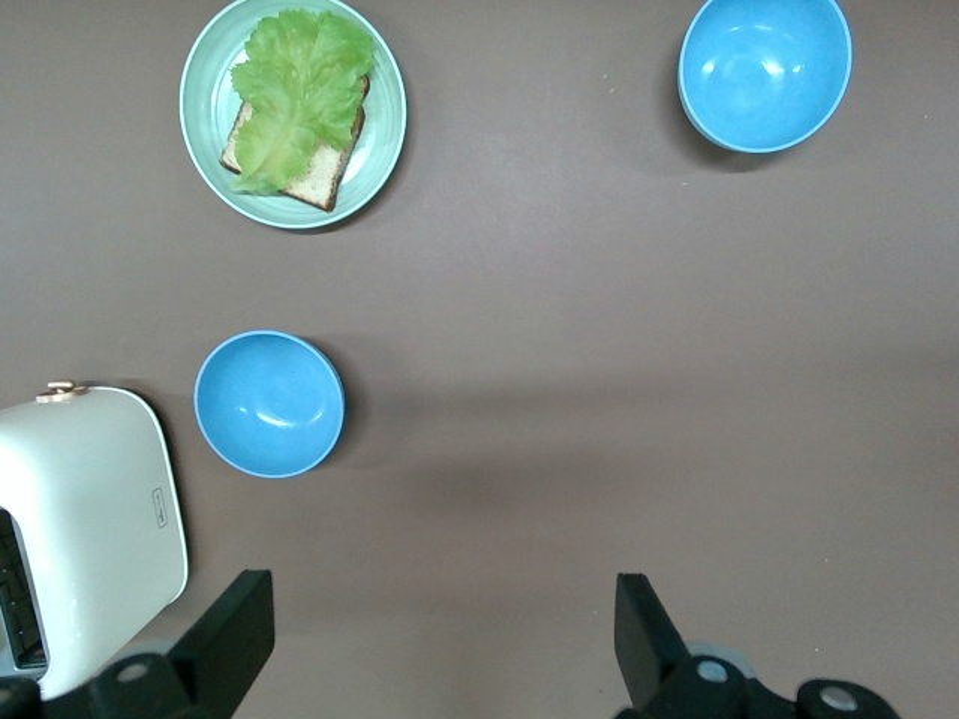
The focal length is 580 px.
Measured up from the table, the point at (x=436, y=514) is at 0.0 centimetres.
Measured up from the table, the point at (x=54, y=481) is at 15.1 centimetres.
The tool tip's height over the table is 39.4 centimetres.
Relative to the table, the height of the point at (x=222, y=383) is 4.0 centimetres.
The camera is 54.5 centimetres above the table.
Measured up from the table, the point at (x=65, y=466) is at 13.5 centimetres.
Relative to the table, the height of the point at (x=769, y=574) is 0.0 centimetres.
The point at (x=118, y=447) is 7.3 centimetres above the table.
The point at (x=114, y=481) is 9.4 centimetres above the table.
